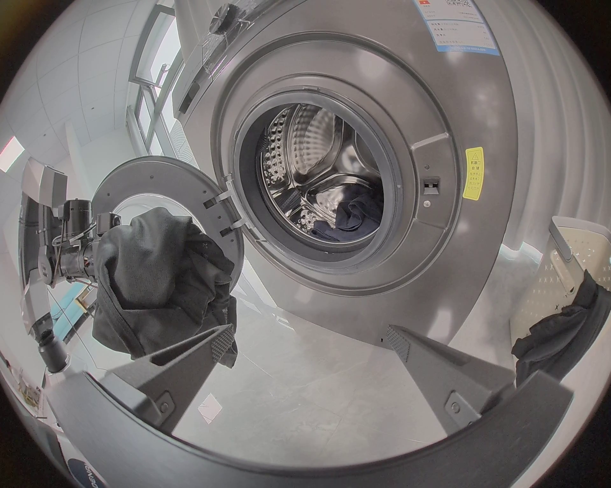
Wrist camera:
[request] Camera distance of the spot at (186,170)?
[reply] 29.1 centimetres
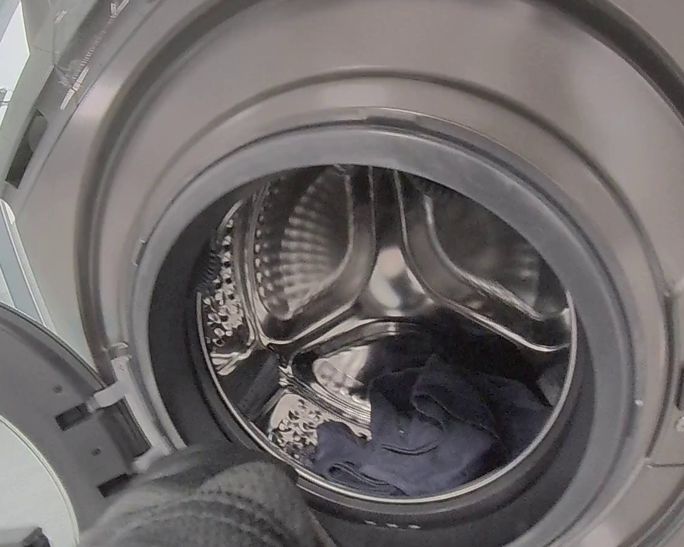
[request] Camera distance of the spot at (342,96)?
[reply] 12.8 centimetres
